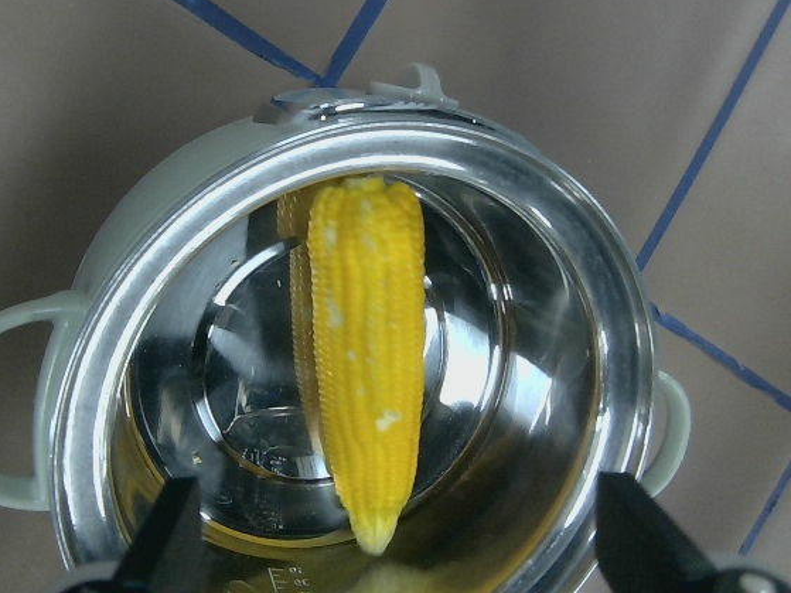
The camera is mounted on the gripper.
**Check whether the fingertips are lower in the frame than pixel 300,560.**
No.

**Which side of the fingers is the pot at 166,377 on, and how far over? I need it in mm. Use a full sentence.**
The side offset from the fingertips to the pot at 166,377 works out to 95 millimeters left.

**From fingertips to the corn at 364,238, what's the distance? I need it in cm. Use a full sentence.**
The corn at 364,238 sits 12.7 centimeters from the gripper's fingertips.

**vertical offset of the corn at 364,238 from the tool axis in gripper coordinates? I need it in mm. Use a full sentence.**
For the arm to point straight at the corn at 364,238, its up/down shift in the gripper's own frame is 52 millimeters up.

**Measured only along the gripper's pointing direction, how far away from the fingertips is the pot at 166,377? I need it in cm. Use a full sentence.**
Along the tool axis, the pot at 166,377 sits beyond the tool tip by 14.2 centimeters.

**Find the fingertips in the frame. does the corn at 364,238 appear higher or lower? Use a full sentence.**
The corn at 364,238 is higher in the frame.

